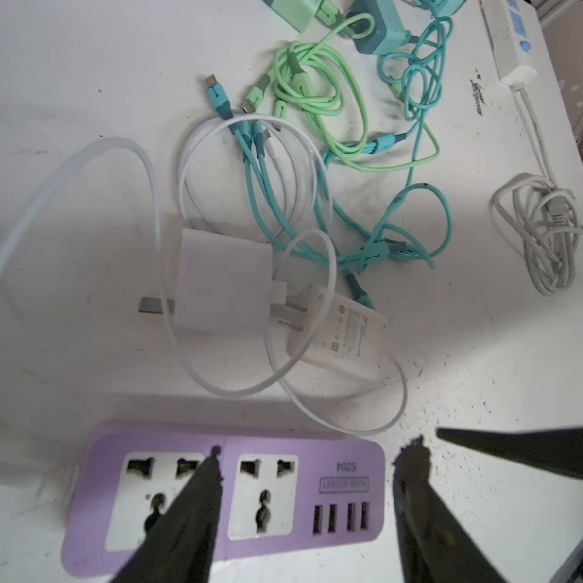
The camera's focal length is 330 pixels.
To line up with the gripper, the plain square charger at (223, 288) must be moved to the right in this image.
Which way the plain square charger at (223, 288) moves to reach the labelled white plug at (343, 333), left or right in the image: right.
